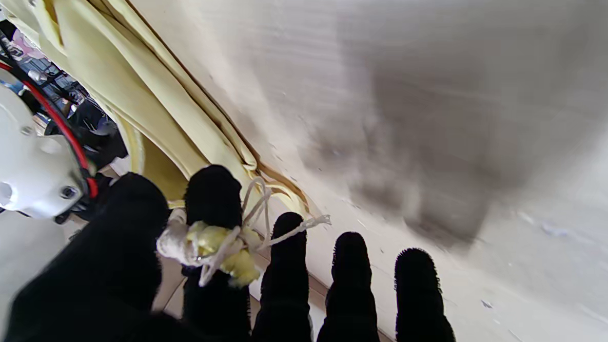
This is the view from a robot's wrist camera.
By how much does the camera's distance to the point at (230, 105) exceed its distance to the point at (182, 35)?

Approximately 1.2 inches

Could you figure out which of the point at (308, 156) and the point at (516, 301) is farther away?

The point at (308, 156)

Range to the point at (565, 341)?

Approximately 5.0 inches

Does the point at (464, 189) sit beyond the 2 inches mark from the camera? Return a boolean.

True

How far is the point at (483, 270) from me, looking through this camera?

Approximately 5.3 inches

How far is the point at (308, 156) from the point at (464, 189)?

Approximately 3.6 inches

